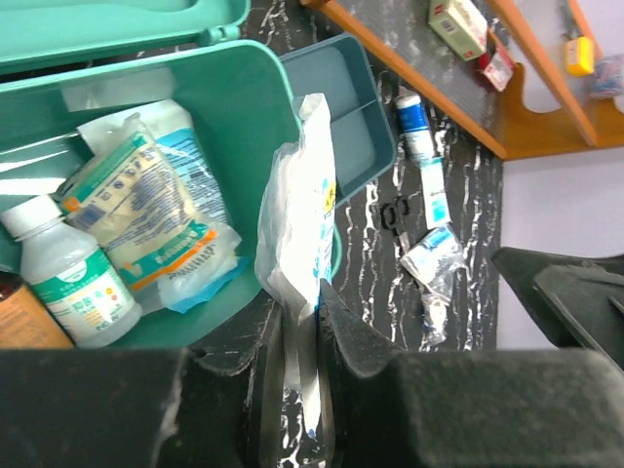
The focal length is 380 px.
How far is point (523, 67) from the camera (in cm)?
68.9
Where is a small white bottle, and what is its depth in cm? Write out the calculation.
Pixel: (68, 270)
Edge pixels: (22, 203), (114, 341)
Size in pixels = sqrt((114 - 22)**2 + (341 - 203)**2) = 166 px
True size ~ 9.9 cm
Distance = focal length * true size / size in pixels = 380 * 9.9 / 166 = 22.7 cm
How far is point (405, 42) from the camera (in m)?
0.52
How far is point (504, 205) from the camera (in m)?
0.76
